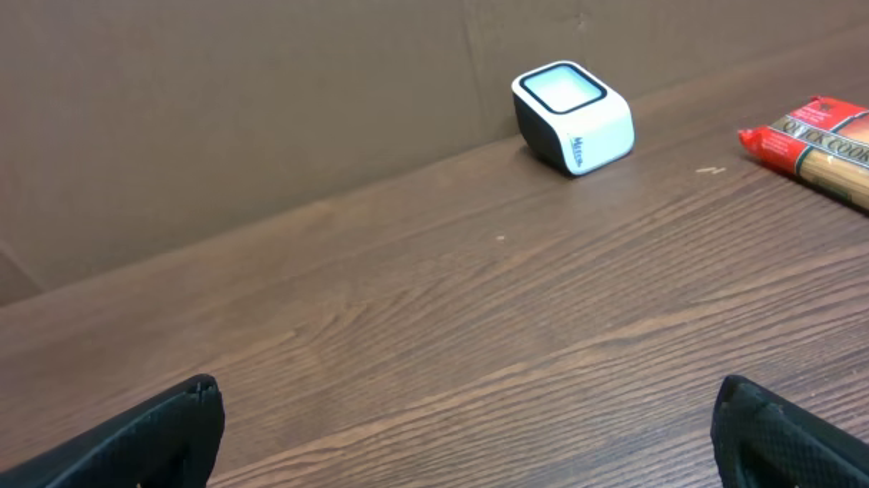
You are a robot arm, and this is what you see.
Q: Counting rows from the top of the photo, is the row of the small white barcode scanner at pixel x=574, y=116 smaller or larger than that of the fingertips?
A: smaller
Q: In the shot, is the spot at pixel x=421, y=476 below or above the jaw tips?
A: below
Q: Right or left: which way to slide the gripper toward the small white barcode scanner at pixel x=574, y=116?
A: right
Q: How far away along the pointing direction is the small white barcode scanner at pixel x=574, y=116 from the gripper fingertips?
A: 410 millimetres
